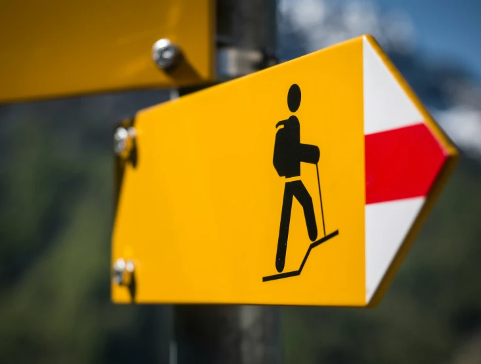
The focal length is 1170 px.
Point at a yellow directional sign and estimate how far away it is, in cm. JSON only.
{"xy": [279, 185], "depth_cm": 62.4}
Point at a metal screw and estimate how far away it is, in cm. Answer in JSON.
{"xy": [165, 54], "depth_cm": 69.9}
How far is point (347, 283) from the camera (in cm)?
57.6
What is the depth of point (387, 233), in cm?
55.7
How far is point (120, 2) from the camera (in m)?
0.728
